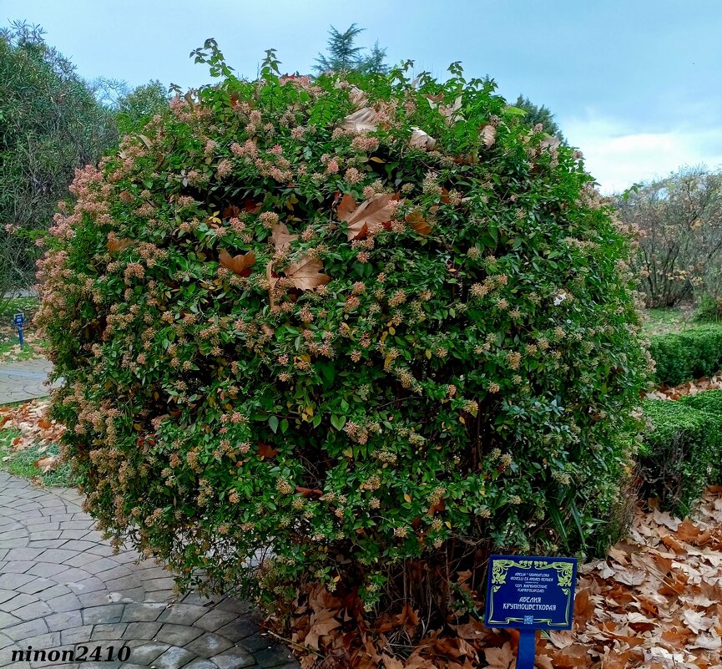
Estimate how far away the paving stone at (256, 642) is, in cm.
308.6
